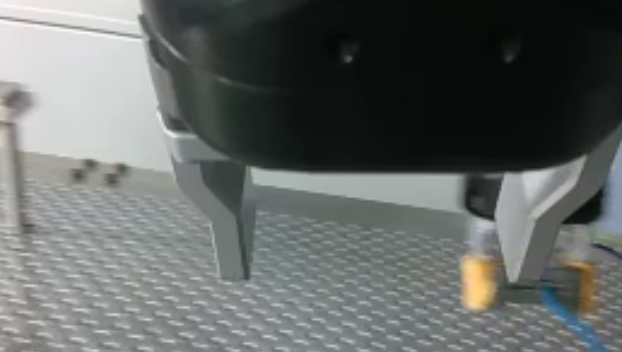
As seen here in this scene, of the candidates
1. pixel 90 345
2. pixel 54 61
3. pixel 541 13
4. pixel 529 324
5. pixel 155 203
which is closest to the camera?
pixel 541 13

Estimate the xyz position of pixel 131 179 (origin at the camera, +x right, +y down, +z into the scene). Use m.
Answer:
(-0.165, 0.004, 0.679)

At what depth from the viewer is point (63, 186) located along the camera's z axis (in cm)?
64.4

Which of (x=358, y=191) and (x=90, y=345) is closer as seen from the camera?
(x=90, y=345)

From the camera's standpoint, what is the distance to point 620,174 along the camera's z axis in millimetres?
794

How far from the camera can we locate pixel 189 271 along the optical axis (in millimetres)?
529

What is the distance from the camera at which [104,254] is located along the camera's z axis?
53.8cm

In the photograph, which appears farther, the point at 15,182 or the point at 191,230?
the point at 191,230

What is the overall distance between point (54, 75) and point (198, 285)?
0.737 metres

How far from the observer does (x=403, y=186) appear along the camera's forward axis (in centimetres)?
114.5

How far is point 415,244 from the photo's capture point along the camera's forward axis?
614 millimetres

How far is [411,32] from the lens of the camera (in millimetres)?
79

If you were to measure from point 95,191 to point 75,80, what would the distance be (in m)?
0.548

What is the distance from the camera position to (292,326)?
1.560 ft

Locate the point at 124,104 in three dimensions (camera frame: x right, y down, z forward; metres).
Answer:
(-0.287, -0.109, 1.146)

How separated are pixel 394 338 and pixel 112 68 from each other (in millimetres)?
791

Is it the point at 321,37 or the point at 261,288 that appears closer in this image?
the point at 321,37

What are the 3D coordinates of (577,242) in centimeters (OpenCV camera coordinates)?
(14.0, 3.5, 38.2)

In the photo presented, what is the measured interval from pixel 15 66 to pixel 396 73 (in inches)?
45.52

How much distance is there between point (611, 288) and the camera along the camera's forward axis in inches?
22.80

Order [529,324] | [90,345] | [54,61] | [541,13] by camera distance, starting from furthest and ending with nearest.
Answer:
[54,61] > [529,324] > [90,345] > [541,13]

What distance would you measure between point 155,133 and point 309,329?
745 millimetres

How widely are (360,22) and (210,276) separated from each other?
0.462m
